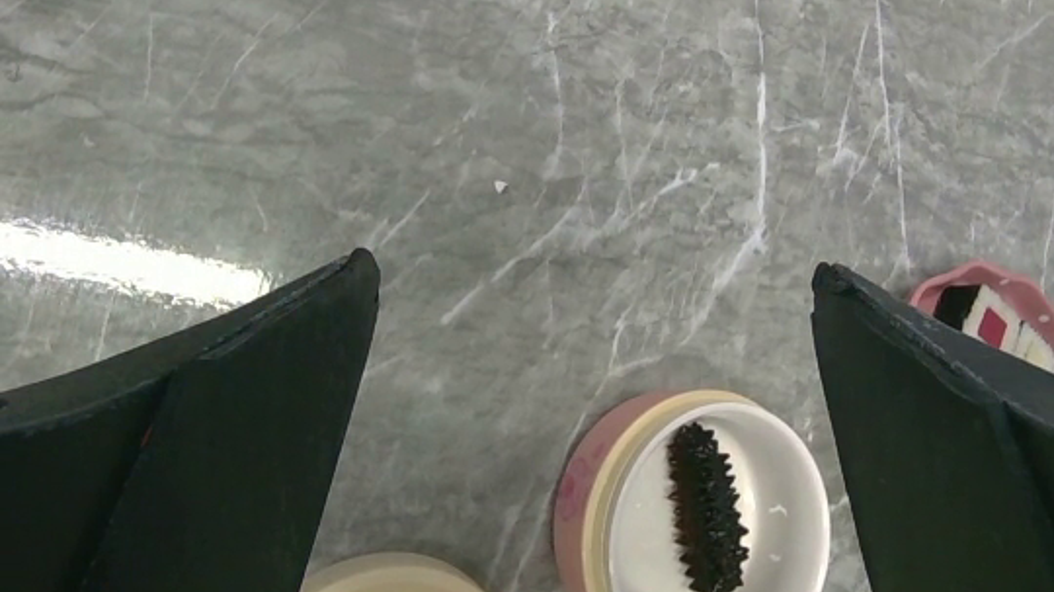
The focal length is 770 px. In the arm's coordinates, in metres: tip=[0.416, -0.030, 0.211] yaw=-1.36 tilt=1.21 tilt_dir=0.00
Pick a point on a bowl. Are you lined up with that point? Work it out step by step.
Bowl: at (617, 555)
Going straight down, the gripper lands at: (381, 337)
Offset right in the picture ≈ 0.103 m
Offset up in the picture ≈ -0.087 m
Picture right, in the arm's axes = (cos(yaw), sin(yaw)) = (cos(-1.36), sin(-1.36)) = (0.209, -0.978)
Picture up, in the arm's axes = (-sin(yaw), cos(yaw)) = (0.978, 0.209)
Move = offset right * picture right + offset up * picture up = 0.103 * (0.209, -0.978) + (-0.087) * (0.978, 0.209) = (-0.064, -0.119) m
Target = tip + move = (0.416, -0.030) + (-0.064, -0.119) = (0.352, -0.149) m
Distance to move = sqrt((-0.064)^2 + (-0.119)^2) = 0.135 m
Lined up (within 0.02 m)? 0.135 >= 0.02, so no
